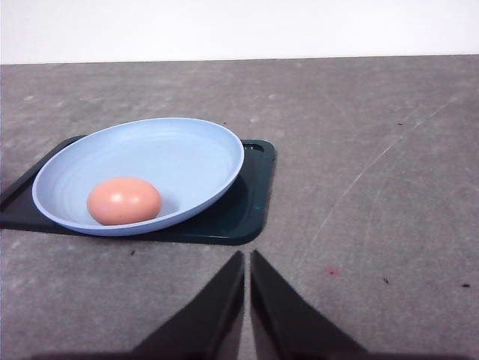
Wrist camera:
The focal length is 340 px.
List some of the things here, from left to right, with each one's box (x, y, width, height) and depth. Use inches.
black tray: [0, 136, 275, 109], 11.8 in
light blue plate: [32, 118, 212, 118], 14.6 in
pink egg: [87, 177, 75, 48], 10.7 in

